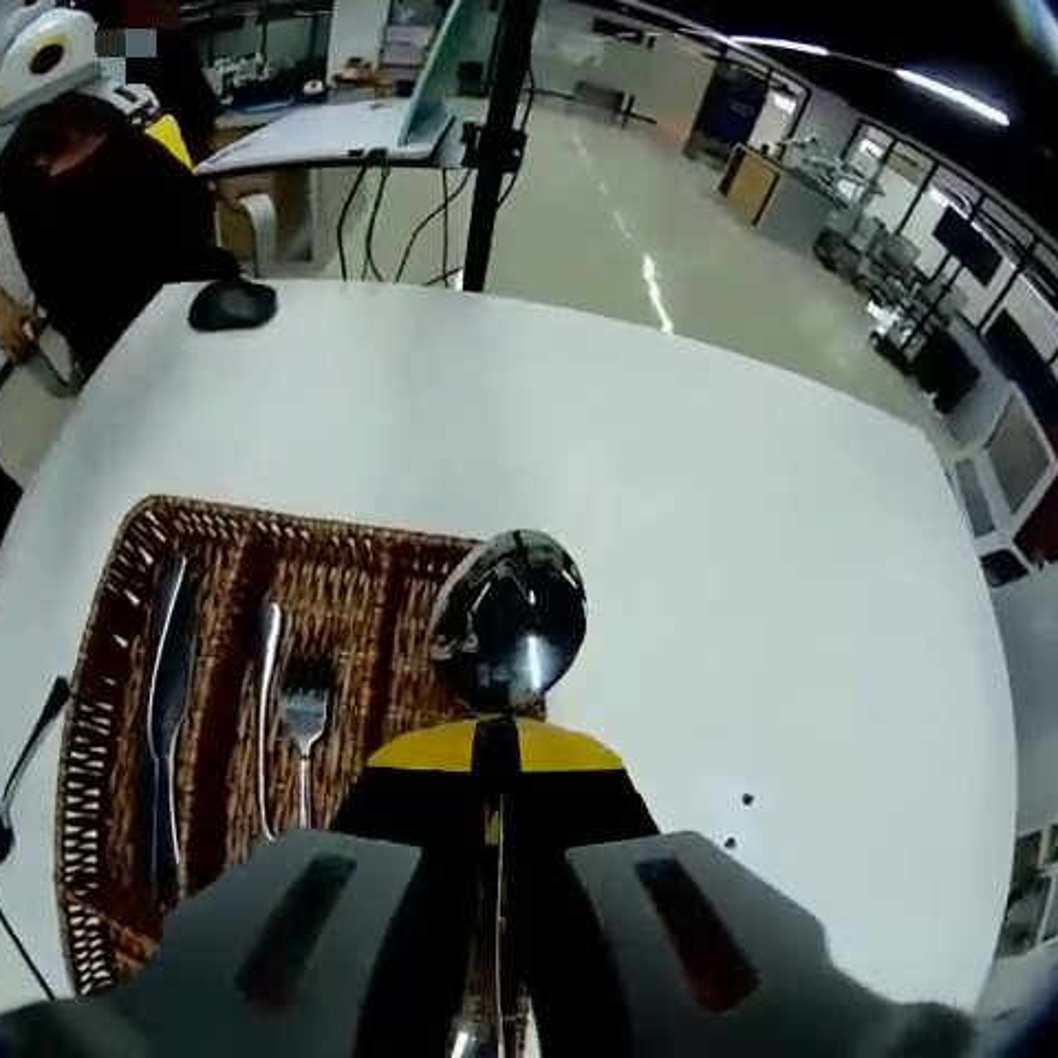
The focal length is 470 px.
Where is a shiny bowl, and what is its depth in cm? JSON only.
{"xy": [508, 622], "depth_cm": 12.5}
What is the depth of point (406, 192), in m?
2.558
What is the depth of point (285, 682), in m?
0.231
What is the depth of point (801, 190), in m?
2.884
